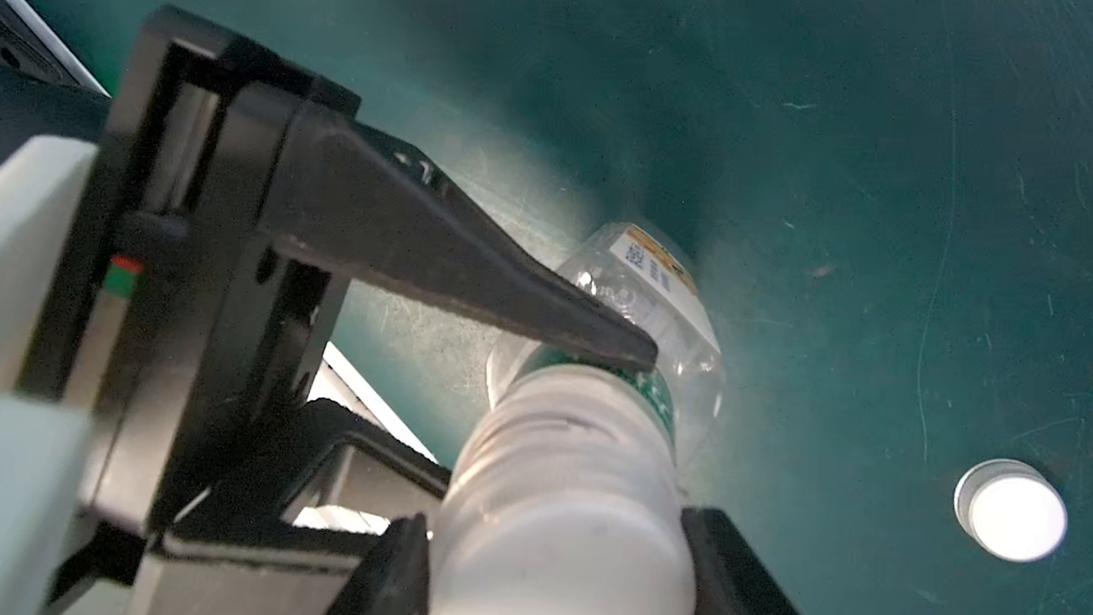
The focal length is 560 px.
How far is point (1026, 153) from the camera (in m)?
0.25
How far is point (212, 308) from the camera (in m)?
0.09
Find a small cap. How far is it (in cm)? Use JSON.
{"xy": [1010, 507], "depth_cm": 25.8}
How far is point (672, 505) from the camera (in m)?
0.09
